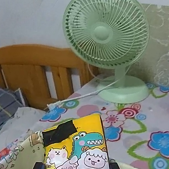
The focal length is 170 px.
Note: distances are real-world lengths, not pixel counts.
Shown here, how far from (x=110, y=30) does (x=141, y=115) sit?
230 mm

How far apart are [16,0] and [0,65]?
19.24 inches

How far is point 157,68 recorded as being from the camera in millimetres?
582

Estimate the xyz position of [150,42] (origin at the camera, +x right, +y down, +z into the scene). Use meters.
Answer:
(0.225, -0.152, 0.560)

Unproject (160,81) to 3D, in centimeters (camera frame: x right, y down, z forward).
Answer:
(27.7, -2.1, 59.2)

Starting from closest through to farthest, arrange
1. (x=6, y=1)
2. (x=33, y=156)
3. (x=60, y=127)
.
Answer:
(x=60, y=127) → (x=33, y=156) → (x=6, y=1)

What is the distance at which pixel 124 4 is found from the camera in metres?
0.35

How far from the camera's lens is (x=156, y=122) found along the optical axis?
1.332ft

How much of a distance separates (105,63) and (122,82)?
12.1 centimetres

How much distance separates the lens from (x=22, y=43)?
2.955 ft

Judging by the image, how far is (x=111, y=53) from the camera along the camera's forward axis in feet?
1.35

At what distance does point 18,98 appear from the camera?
97.7cm

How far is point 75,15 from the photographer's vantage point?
40.6 centimetres

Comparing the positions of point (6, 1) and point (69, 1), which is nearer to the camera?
point (69, 1)

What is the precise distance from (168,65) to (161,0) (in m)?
0.23

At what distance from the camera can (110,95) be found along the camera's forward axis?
51.9 centimetres

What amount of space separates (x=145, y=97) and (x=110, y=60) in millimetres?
182

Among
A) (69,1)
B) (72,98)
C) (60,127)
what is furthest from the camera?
(69,1)

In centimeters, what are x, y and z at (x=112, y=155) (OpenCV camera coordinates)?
(5.8, 14.2, 32.5)

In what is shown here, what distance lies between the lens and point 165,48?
537 mm

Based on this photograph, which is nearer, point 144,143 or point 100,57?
point 144,143

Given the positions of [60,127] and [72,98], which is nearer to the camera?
[60,127]

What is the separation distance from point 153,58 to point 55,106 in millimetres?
371
